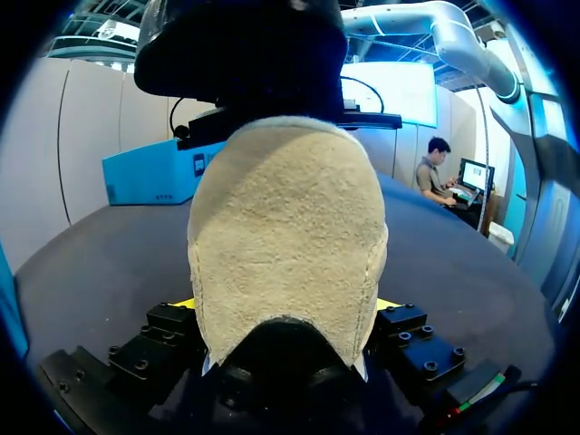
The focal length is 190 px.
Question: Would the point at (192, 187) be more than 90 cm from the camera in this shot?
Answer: no

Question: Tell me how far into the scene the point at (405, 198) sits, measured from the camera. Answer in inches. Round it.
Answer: roughly 17 in

